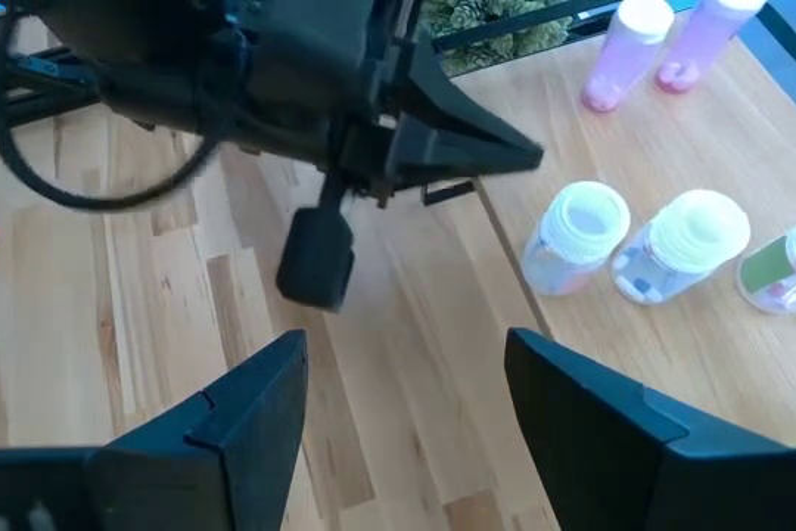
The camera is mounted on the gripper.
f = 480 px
Measuring distance in pixels from the image's bottom edge, which of the ribbed white cap at <699, 236> or the pink bottle at <643, 27> is closer?
[A] the ribbed white cap [B] the pink bottle
[A]
To look directly at the ribbed white cap at <699, 236>, should a person facing the camera head-on turn right or left?
[A] left [B] right
[A]
On a round trip from its current spot to the pink bottle at <643, 27> and back, does the gripper's return leg head left in the camera view?
[A] no [B] yes
[B]
Facing the lens head-on, would the pink bottle at <643, 27> be off to your right or left?
[A] left [B] right
[A]
When packing items in order from the camera's right side to its left side, would the gripper be packed before the ribbed white cap at <699, 236>?
[A] no [B] yes
[A]
